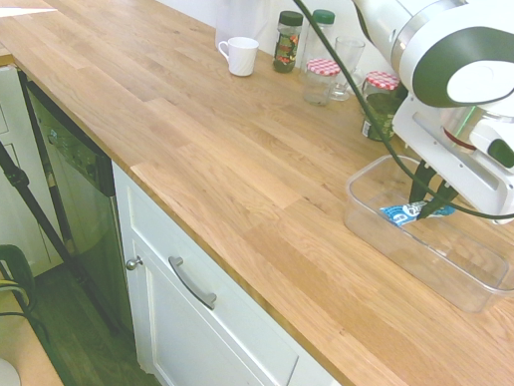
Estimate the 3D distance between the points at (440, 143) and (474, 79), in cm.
16.7
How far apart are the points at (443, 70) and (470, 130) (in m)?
0.124
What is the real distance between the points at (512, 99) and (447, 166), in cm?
12.4
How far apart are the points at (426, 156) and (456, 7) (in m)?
0.227
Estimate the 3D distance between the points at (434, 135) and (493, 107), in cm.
10.4
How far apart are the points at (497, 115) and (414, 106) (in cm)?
12.4
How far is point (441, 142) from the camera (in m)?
0.496
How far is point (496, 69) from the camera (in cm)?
33.8
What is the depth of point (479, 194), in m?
0.464
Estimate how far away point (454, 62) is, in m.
0.334
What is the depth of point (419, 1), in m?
0.370
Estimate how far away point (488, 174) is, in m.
0.449
